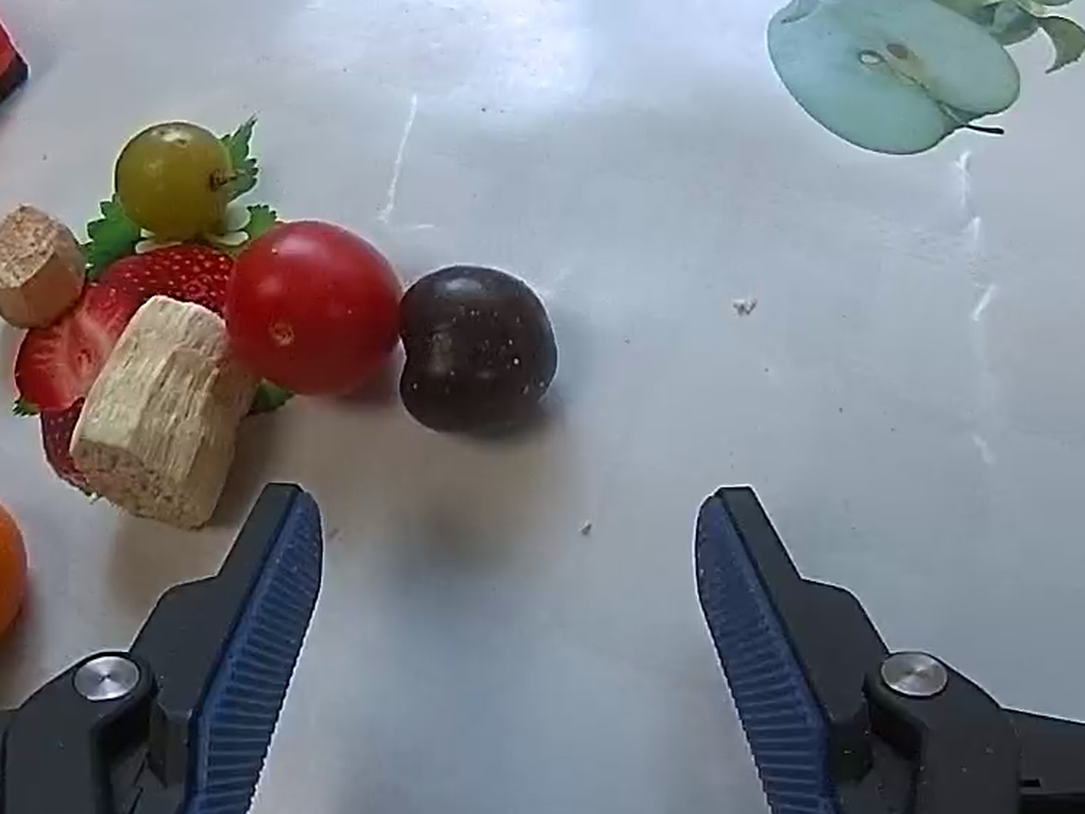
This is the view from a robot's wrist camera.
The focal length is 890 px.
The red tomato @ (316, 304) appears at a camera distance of 14.4 cm.
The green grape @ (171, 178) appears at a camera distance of 18.1 cm.
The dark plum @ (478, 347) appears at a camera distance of 14.0 cm.
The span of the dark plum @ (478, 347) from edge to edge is 2.5 cm.
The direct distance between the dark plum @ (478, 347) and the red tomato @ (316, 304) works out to 2.8 cm.
